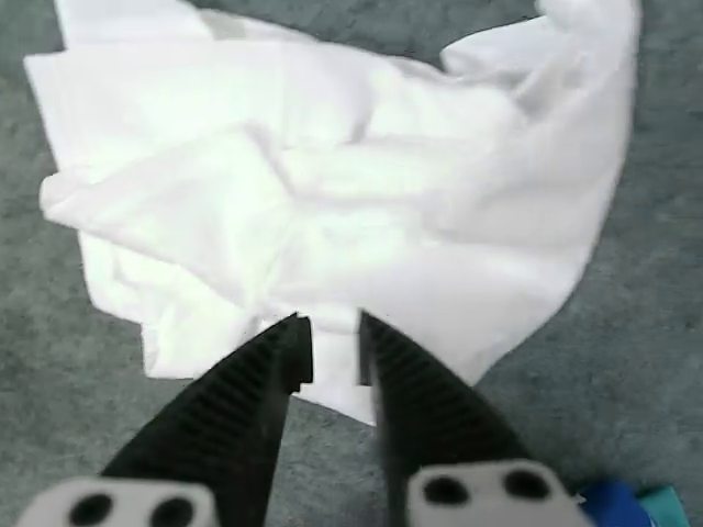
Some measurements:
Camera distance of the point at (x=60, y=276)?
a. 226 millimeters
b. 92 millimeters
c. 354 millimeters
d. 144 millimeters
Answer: a.
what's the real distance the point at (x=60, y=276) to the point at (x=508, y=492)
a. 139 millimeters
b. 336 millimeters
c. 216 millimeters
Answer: c.
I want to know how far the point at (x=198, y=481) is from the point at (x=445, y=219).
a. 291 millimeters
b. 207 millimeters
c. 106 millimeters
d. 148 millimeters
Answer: d.
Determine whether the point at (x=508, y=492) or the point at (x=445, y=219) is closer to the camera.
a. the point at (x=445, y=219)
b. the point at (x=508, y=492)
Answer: b.
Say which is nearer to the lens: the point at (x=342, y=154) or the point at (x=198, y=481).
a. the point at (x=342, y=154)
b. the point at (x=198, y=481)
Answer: b.
